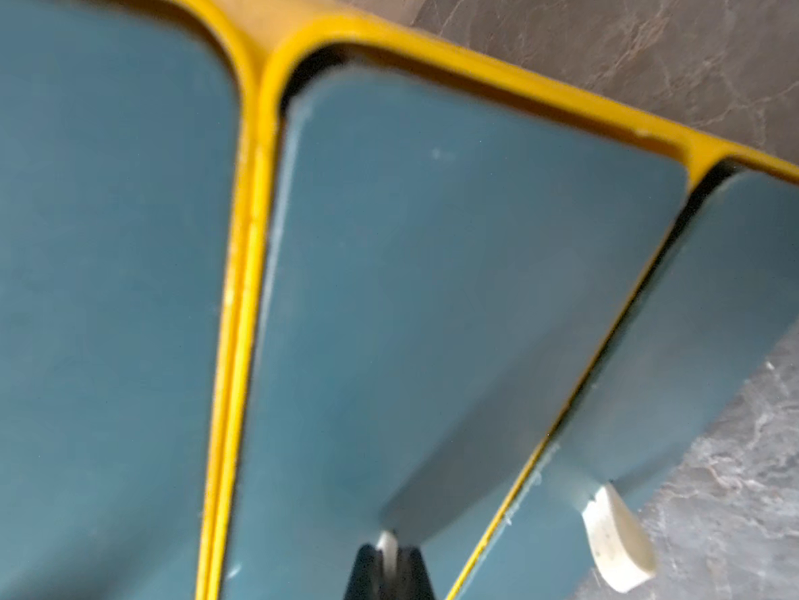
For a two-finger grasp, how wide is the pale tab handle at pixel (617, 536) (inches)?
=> Approximately 0.6 inches.
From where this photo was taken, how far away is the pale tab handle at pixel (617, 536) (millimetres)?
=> Approximately 126 millimetres.
